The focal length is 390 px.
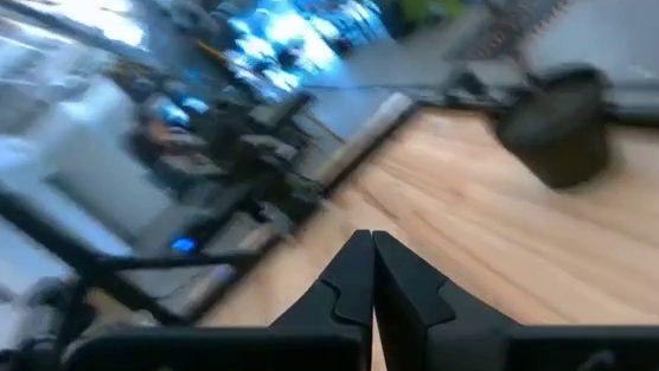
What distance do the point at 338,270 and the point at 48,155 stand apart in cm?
469.8

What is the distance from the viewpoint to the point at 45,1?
3.697m

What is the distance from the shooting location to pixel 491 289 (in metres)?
0.396

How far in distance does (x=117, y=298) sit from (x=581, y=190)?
81.6 centimetres

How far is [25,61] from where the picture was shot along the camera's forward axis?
3.736 metres

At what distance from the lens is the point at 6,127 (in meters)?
3.748

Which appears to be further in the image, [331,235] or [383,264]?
[331,235]

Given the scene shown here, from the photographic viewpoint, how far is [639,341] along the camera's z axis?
34 millimetres

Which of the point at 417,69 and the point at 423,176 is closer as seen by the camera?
the point at 423,176

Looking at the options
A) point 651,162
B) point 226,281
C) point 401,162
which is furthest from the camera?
point 226,281

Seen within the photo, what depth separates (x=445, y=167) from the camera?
0.625 m

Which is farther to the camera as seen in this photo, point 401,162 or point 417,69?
point 417,69

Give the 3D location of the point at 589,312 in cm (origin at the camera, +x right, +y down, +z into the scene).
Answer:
(21.8, 10.6, 31.6)

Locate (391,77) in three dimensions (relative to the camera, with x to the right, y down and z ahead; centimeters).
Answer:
(66.0, -114.0, 403.5)

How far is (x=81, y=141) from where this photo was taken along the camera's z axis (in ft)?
12.785

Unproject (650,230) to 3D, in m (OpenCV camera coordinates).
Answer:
(0.284, 0.040, 0.331)

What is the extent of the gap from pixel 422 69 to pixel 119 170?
3.192m

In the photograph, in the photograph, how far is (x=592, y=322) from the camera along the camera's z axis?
308 mm

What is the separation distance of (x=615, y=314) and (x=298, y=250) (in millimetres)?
538

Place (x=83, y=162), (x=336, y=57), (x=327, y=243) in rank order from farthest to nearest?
(x=336, y=57) > (x=83, y=162) > (x=327, y=243)

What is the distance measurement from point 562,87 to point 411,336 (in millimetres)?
449

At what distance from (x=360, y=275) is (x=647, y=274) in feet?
1.142

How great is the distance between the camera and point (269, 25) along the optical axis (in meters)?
4.485
